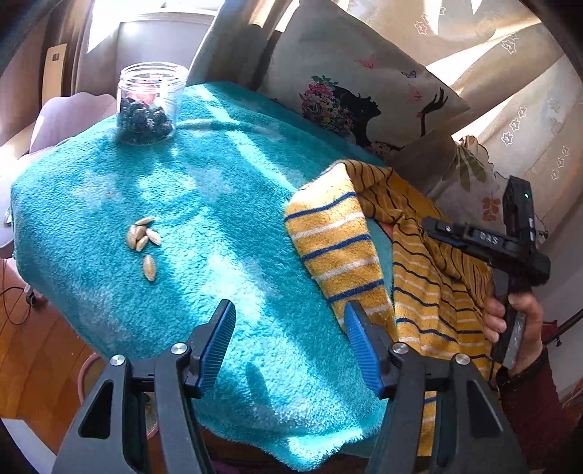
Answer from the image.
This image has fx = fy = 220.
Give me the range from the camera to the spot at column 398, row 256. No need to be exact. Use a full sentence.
Relative to the camera, the spot at column 398, row 256 sits at a depth of 11 inches.
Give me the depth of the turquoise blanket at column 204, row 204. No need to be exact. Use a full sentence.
The distance from the camera to the turquoise blanket at column 204, row 204 comes out to 7 inches.
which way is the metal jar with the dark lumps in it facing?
The jar isn't metal, it's a clear see-through one.
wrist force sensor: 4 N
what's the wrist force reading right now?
4 N
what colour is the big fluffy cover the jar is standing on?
It's turquoise blue.
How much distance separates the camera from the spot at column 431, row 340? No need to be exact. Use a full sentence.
Seen from the camera, the spot at column 431, row 340 lies at a depth of 8 inches.
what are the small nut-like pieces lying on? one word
Fabric
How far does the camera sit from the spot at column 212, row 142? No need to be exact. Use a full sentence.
The range from the camera to the spot at column 212, row 142 is 10 inches.
